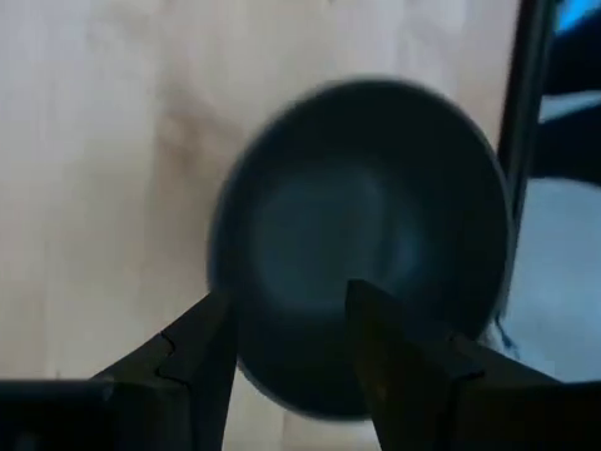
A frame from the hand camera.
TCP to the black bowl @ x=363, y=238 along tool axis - 133 mm
